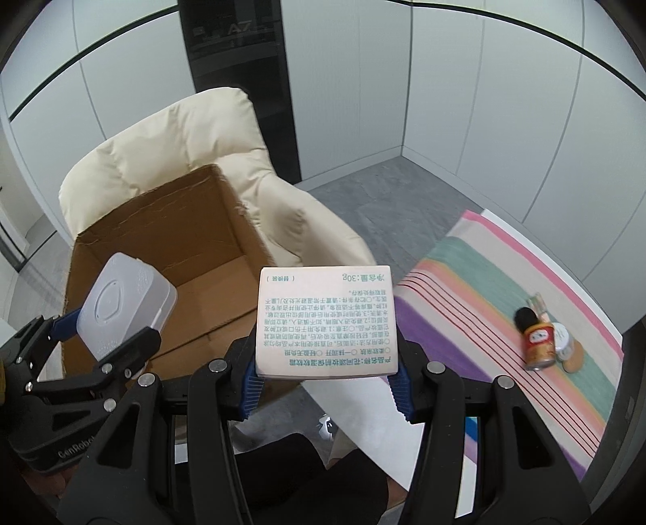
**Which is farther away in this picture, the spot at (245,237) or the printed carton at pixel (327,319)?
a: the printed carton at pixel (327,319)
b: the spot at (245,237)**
b

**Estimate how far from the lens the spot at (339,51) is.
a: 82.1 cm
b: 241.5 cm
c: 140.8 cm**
a

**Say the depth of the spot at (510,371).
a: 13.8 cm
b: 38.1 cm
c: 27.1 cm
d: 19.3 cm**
c

